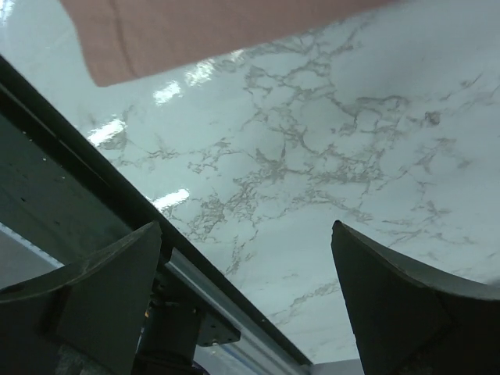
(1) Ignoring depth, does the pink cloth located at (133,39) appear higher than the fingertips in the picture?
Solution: yes
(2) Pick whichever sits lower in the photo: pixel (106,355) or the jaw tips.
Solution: pixel (106,355)
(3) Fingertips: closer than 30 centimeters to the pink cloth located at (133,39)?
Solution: yes
